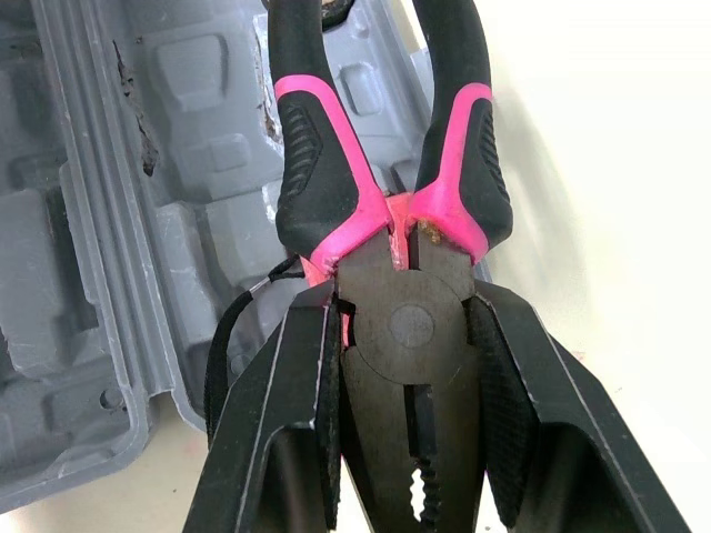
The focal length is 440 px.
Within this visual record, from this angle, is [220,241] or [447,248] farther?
[220,241]

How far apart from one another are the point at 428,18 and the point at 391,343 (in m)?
0.078

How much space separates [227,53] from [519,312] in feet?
0.568

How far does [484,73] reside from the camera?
0.315 ft

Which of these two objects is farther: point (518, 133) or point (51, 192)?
point (518, 133)

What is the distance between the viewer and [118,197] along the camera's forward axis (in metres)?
0.156

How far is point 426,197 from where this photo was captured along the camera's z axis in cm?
8.8

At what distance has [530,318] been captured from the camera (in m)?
0.071

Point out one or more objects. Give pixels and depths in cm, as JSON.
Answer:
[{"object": "pliers", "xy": [389, 222], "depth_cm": 8.3}]

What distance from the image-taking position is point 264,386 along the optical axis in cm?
6.2

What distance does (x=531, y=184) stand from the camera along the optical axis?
194 mm

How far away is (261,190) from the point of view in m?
0.178

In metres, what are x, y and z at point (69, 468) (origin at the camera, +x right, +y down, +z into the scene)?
(-0.089, 0.062, 0.135)

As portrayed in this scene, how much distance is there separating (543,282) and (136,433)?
0.166 metres

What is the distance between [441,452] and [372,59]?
0.562 ft

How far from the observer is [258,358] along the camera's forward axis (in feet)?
0.219

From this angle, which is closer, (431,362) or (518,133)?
(431,362)

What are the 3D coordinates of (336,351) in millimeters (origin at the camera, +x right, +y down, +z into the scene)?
(-3, 14, 73)
